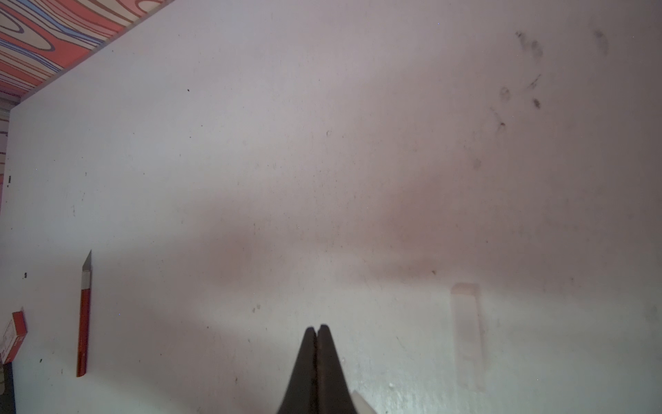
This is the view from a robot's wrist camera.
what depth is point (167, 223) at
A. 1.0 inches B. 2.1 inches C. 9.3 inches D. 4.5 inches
C.

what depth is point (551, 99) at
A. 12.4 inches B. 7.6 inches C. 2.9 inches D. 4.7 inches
D.

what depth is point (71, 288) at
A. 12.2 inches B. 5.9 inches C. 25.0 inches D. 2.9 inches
A.

